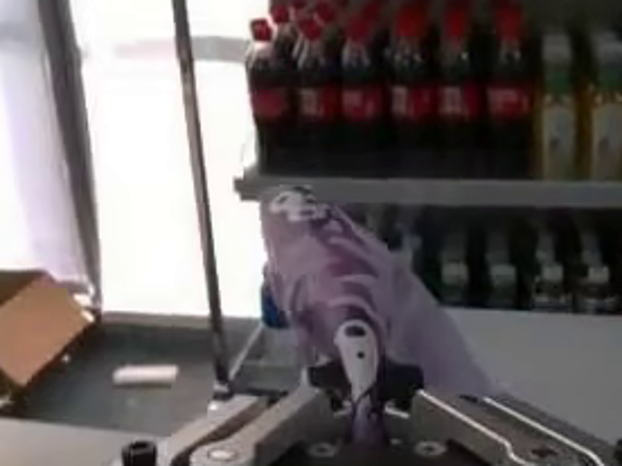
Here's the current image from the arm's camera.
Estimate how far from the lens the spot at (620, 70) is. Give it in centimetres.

101.7 centimetres.

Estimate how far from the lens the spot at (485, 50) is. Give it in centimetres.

107.3 centimetres.

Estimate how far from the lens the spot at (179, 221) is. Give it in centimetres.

203.3 centimetres.

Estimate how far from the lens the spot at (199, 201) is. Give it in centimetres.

110.5 centimetres.

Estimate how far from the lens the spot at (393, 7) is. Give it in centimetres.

122.0 centimetres.

